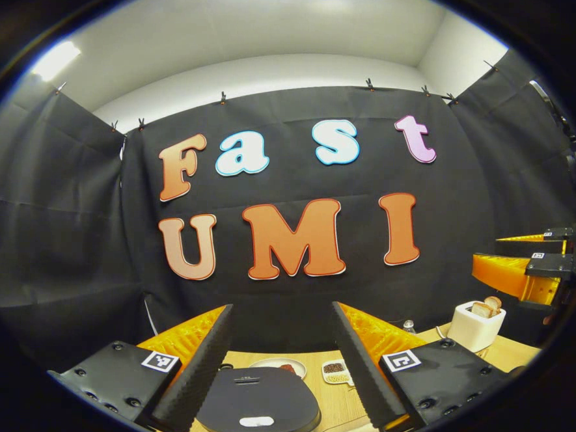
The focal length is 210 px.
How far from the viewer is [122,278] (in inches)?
29.50

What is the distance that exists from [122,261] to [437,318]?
56.55 inches

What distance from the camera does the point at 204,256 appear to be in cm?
81.9

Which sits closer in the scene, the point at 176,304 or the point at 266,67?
the point at 176,304

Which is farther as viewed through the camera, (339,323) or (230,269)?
(230,269)

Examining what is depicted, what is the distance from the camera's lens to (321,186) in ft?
2.530

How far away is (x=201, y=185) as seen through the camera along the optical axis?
2.842 ft

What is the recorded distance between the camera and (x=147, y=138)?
980 millimetres

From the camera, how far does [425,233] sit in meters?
0.644

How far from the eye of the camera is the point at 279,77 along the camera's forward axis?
1.141m

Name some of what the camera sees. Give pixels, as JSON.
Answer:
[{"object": "rice cooker", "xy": [258, 405]}]

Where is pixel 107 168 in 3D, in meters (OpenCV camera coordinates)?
(-0.970, -0.294, 0.774)

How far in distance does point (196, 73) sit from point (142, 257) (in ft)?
5.126

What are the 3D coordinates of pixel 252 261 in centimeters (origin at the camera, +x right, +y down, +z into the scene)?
(-13.7, 20.2, 77.6)

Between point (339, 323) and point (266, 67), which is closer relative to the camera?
point (339, 323)

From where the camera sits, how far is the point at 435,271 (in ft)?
1.953

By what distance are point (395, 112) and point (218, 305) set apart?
1293 millimetres

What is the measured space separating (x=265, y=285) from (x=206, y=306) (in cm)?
31.6
